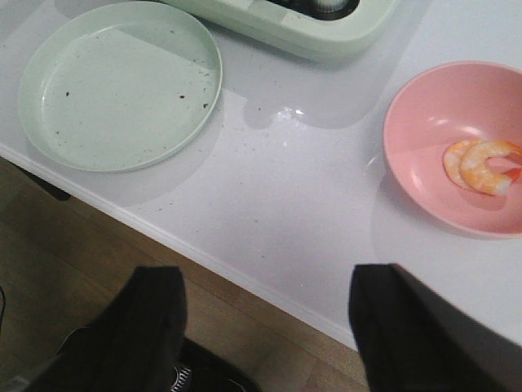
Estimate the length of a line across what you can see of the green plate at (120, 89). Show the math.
Physical span ~ 18.5 cm
Edges: (19, 112), (221, 62)
Apparent span = sqrt((221 - 19)**2 + (112 - 62)**2) = 208 px
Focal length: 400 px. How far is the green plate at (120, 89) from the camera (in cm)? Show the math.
Depth = focal length * physical span / apparent span = 400 * 18.5 / 208 = 35.6 cm
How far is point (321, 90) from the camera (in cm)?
36.9
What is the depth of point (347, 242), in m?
0.314
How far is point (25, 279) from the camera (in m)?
1.178
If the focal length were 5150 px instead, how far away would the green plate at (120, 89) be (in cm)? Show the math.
Depth = focal length * physical span / apparent span = 5150 * 18.5 / 208 = 458.1 cm
